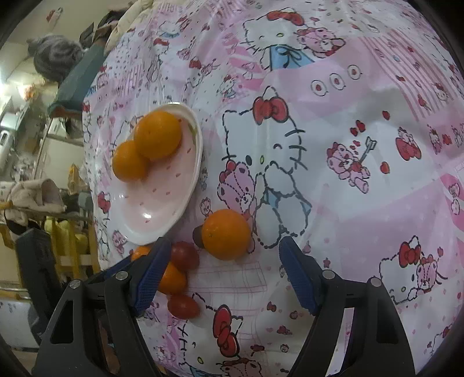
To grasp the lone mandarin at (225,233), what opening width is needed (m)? 0.042 m
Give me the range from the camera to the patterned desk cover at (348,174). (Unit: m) 0.114 m
